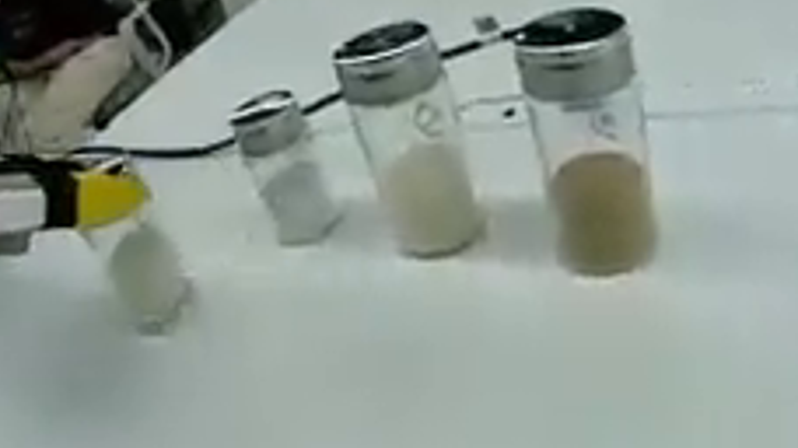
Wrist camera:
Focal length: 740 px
the seasoning bottle at (x=390, y=71) aperture needed	51 mm
the seasoning bottle at (x=390, y=71) → the metal cap at (x=579, y=54) length	97 mm
depth to the seasoning bottle at (x=390, y=71)	355 mm
length of the seasoning bottle at (x=390, y=71)	130 mm
measured depth of the metal cap at (x=579, y=54)	302 mm
